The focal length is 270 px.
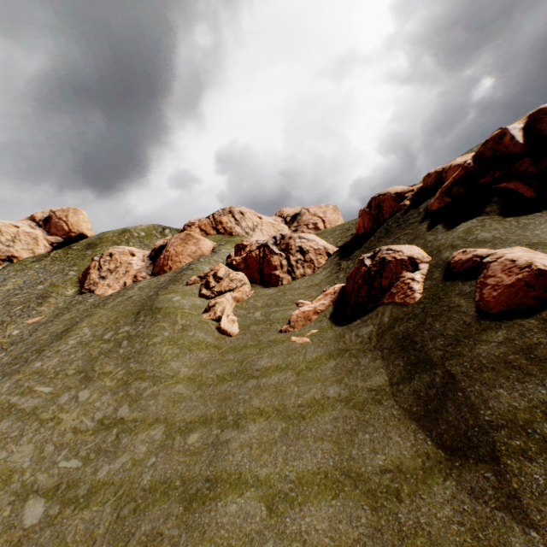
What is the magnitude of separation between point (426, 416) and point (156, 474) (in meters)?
10.3

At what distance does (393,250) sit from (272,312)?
428 inches

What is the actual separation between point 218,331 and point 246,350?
4243 millimetres

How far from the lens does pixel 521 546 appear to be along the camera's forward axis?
5.28 m

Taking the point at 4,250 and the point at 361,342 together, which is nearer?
the point at 361,342

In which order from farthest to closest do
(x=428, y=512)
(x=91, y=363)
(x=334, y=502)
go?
(x=91, y=363) → (x=334, y=502) → (x=428, y=512)

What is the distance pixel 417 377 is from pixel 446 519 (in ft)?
13.8

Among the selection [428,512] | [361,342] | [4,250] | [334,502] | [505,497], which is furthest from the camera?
[4,250]

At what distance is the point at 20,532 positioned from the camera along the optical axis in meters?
10.4

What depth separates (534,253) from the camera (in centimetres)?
1081

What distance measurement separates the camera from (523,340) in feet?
27.1

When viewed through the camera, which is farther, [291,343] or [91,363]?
[91,363]

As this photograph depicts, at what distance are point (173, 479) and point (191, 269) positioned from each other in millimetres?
25196

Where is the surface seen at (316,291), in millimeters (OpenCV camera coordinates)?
(3827, 1554, 24250)

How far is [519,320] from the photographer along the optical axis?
882 centimetres

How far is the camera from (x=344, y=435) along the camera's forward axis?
374 inches

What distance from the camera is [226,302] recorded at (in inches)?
968

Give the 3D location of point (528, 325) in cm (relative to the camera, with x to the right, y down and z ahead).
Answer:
(793, 161, 850)

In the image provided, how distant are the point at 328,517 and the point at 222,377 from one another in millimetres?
9772

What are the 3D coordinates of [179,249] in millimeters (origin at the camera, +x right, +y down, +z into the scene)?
(-13014, -3357, 37688)

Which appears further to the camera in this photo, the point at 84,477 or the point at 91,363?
the point at 91,363

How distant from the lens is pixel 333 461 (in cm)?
881

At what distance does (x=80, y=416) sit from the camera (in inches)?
616
